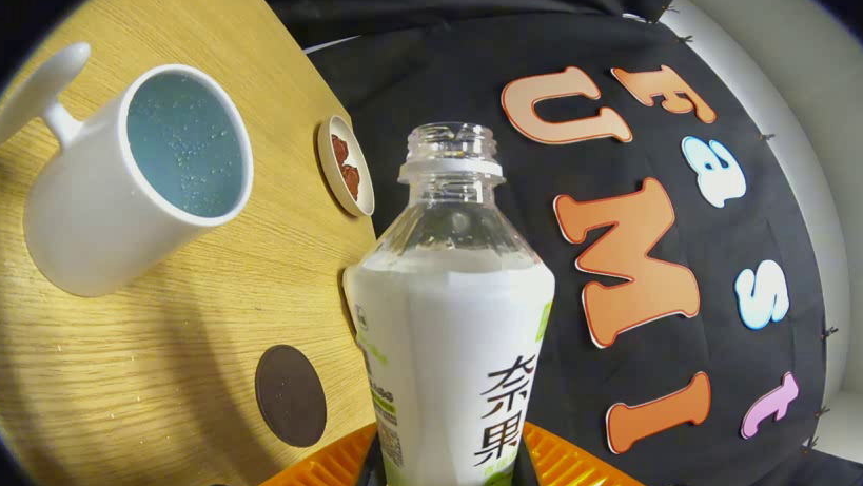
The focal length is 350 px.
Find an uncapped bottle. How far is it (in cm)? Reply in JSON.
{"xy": [451, 351], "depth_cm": 8.1}
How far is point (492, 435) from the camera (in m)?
0.09
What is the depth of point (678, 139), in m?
0.64
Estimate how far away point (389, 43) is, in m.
0.70
